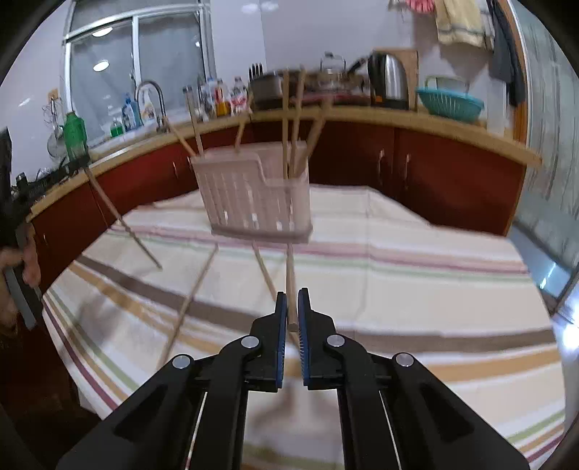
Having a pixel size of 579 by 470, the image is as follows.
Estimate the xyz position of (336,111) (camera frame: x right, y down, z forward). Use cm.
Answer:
(14.2, -41.8, 60.0)

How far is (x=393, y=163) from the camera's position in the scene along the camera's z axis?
0.557 metres

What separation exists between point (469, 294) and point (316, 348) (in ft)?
0.900

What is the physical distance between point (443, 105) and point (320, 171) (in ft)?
1.831

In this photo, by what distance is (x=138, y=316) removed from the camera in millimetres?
247

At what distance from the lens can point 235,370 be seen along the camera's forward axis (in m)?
0.059

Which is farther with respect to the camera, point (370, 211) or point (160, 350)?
point (370, 211)

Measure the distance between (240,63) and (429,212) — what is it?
5.325 feet

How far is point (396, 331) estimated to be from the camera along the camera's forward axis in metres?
0.202

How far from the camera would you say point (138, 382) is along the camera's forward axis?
6.58 inches

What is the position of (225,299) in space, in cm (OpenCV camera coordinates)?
(-8.3, 7.1, 26.7)

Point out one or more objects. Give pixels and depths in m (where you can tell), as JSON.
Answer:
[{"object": "chopstick", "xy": [290, 275]}, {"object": "basket", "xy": [253, 195], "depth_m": 0.312}]

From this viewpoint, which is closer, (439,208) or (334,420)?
(334,420)

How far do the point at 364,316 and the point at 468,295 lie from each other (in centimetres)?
15.5

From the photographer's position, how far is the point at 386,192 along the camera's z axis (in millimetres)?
621

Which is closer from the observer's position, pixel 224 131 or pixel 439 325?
pixel 439 325

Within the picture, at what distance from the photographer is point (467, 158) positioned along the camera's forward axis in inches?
14.98

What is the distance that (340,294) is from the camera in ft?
0.841
